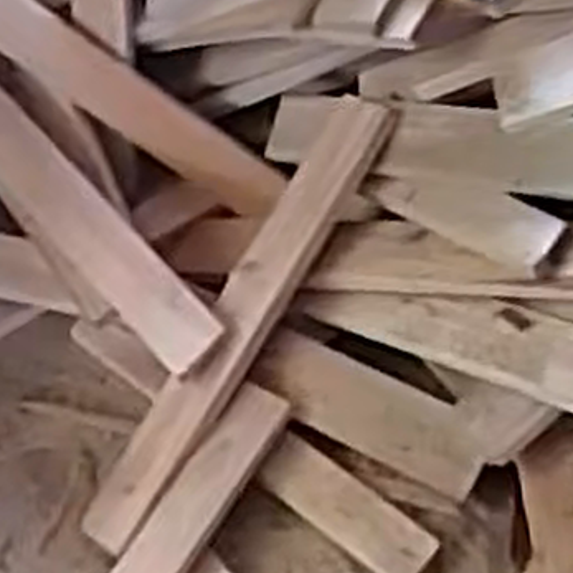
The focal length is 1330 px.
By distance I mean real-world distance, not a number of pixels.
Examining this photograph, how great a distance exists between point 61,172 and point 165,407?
0.314 m

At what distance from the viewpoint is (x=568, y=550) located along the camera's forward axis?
117.9cm

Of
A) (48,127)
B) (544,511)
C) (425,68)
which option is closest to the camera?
(544,511)

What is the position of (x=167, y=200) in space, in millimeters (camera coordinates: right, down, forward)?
(-133, -97, 1499)

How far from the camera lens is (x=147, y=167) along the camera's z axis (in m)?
1.492

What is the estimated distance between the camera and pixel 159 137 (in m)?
1.450

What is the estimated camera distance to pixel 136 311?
136.9cm

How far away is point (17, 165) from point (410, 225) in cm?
46.0

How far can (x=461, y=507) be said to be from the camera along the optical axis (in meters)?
1.258

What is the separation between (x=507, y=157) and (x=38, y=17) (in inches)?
22.32

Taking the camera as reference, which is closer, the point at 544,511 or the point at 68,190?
the point at 544,511

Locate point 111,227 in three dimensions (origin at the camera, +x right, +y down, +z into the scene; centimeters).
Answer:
(-18.3, -6.3, 140.2)

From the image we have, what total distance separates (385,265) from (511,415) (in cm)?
20.3

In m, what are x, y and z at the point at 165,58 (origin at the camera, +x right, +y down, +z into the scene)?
(-0.137, -0.259, 1.502)

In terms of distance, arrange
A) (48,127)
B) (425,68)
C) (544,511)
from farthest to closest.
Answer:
(48,127)
(425,68)
(544,511)

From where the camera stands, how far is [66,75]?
1.463m

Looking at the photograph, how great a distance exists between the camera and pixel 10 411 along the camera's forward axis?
140.3 cm

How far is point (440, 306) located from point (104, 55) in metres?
0.488

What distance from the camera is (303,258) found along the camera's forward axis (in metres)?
1.342

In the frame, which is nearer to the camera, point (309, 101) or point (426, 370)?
point (426, 370)

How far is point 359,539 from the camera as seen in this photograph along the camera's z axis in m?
1.225

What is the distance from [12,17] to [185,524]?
0.606 metres
